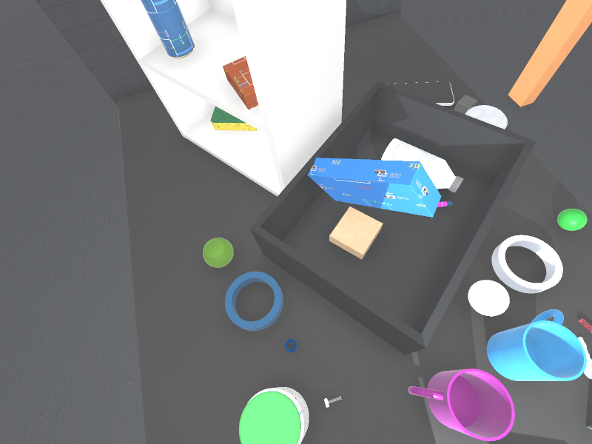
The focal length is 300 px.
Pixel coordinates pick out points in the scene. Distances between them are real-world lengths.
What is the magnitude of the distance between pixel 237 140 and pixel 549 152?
176.4 cm

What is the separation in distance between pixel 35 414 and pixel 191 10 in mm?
1680

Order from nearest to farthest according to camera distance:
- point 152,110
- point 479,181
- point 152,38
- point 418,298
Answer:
point 418,298 → point 152,38 → point 479,181 → point 152,110

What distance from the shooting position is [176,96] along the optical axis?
26.75 inches

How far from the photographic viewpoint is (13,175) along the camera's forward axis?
1.959 m

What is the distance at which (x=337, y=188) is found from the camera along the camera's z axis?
525 mm

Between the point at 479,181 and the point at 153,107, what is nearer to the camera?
the point at 479,181

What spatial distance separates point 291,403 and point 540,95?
7.488 ft

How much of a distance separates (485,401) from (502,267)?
8.34 inches

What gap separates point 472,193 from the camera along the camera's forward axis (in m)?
0.609

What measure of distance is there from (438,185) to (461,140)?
0.318 ft

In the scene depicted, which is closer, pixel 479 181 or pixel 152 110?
pixel 479 181

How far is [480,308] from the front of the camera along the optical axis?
0.477 metres

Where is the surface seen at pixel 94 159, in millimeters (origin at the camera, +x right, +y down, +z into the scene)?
(-1292, -401, 1953)

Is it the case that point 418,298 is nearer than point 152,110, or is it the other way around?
point 418,298

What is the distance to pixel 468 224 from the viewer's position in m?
0.579

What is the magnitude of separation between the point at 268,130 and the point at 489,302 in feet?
1.401

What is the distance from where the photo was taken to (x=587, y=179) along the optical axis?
1.539 metres

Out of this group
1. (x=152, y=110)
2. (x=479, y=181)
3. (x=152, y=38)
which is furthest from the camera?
(x=152, y=110)

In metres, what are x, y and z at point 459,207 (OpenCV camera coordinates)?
(0.321, -0.028, 0.597)

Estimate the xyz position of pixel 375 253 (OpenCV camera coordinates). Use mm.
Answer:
(149, 59, 572)

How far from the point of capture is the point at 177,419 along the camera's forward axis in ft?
1.579

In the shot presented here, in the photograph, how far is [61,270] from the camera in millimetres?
1605
